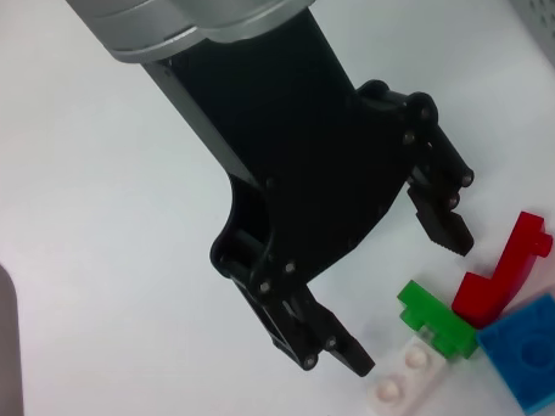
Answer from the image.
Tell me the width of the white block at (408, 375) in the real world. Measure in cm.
2 centimetres

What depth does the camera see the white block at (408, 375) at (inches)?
Its depth is about 11 inches.

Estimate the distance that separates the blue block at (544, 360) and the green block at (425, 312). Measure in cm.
Roughly 5 centimetres in a straight line.

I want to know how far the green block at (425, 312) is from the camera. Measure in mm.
Looks like 281 millimetres.

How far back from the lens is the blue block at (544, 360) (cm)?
Maybe 26 centimetres.

